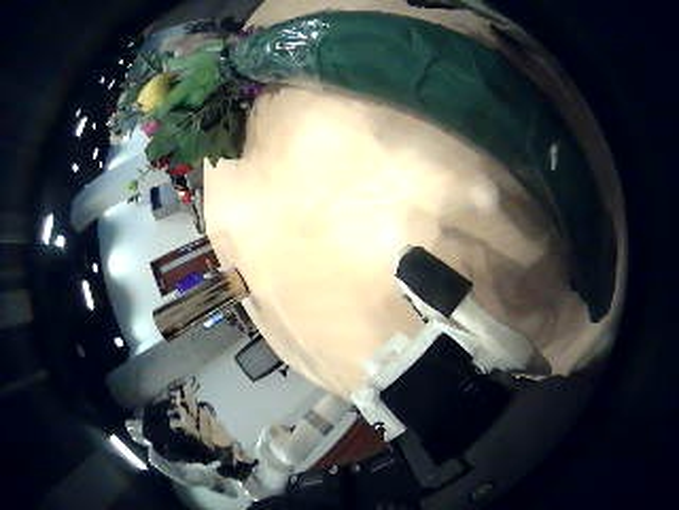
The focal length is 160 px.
(1) Depth to the spot at pixel <427, 192>, please.
Solution: 7.4 cm, roughly.
(2) What's the depth of the spot at pixel <412, 171> in this frame?
Solution: It's roughly 7.4 cm from the lens.
(3) Now determine: the spot at pixel <372, 345> or the spot at pixel <287, 383>, which is farther from the camera?
Solution: Farther: the spot at pixel <287, 383>
(4) Which is farther away in this picture, the spot at pixel <368, 251> or the spot at pixel <238, 149>?
Solution: The farther one is the spot at pixel <238, 149>.
(5) depth of the spot at pixel <323, 330>
Solution: The spot at pixel <323, 330> sits about 21.6 cm away.
